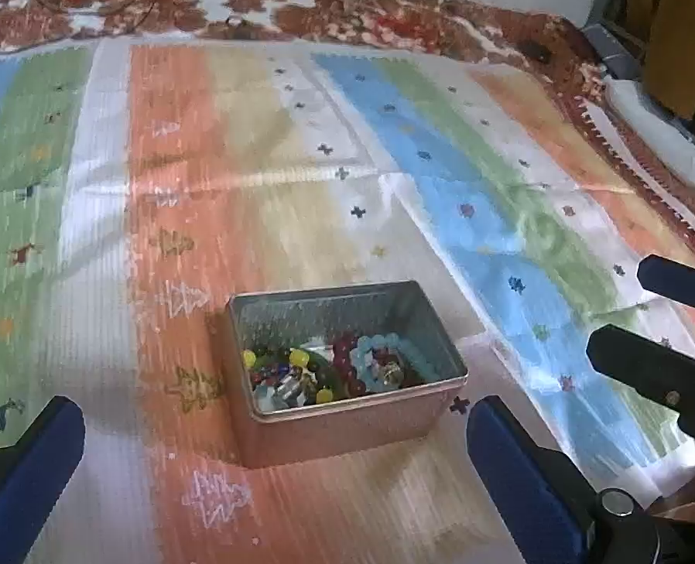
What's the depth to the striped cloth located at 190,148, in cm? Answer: About 49.7 cm
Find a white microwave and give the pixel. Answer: I can't answer that: there isn't a white microwave in the photo.
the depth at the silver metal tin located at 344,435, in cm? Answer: About 28.2 cm
